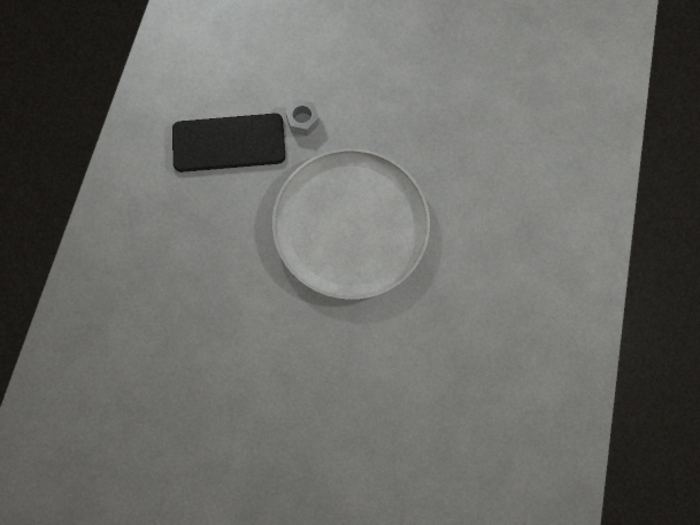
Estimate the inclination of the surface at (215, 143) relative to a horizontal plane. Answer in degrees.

0°

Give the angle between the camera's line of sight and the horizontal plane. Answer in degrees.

77°

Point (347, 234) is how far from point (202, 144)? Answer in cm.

22.3 centimetres

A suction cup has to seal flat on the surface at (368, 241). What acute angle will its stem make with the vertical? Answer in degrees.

0°

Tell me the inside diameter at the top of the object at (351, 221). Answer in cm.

18.8 centimetres

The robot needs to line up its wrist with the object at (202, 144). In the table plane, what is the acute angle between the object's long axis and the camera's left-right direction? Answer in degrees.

6°

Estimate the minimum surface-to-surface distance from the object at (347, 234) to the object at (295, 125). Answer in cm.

3.7 centimetres

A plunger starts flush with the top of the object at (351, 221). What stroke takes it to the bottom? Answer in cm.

1.2 centimetres

